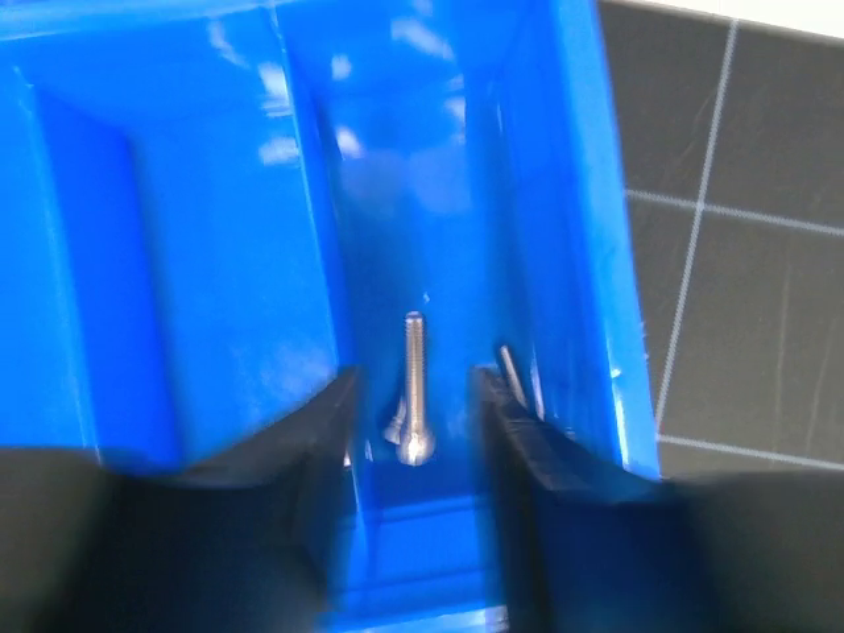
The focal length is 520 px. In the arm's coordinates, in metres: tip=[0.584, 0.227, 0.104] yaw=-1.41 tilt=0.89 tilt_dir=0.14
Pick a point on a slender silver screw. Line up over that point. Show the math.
Slender silver screw: at (416, 376)
Where the gripper would land: (414, 361)
Gap right in the image ≈ 0.001 m
Gap up in the image ≈ -0.006 m
Image right, in the arm's axes = (cos(yaw), sin(yaw)) = (cos(-1.41), sin(-1.41)) = (0.160, -0.987)
Image up, in the arm's axes = (-sin(yaw), cos(yaw)) = (0.987, 0.160)
Move = gap right × image right + gap up × image up = 0.001 × (0.160, -0.987) + (-0.006) × (0.987, 0.160) = (-0.006, -0.002) m
Target = tip + move = (0.584, 0.227) + (-0.006, -0.002) = (0.578, 0.225) m
Length of the move = √((-0.006)² + (-0.002)²) = 0.006 m
Lined up before the move (within 0.02 m)? 0.006 < 0.02, so yes
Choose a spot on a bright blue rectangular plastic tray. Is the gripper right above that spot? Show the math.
Bright blue rectangular plastic tray: at (587, 198)
Where the gripper would land: (414, 361)
Gap right in the image ≈ 0.049 m
Gap up in the image ≈ 0.052 m
Image right, in the arm's axes = (cos(yaw), sin(yaw)) = (cos(-1.41), sin(-1.41)) = (0.160, -0.987)
Image up, in the arm's axes = (-sin(yaw), cos(yaw)) = (0.987, 0.160)
Move = gap right × image right + gap up × image up = 0.049 × (0.160, -0.987) + 0.052 × (0.987, 0.160) = (0.059, -0.040) m
Target = tip + move = (0.584, 0.227) + (0.059, -0.040) = (0.643, 0.187) m
Length of the move = √(0.059² + (-0.040)²) = 0.071 m
Lined up (within 0.02 m)? 0.071 ≥ 0.02, so no
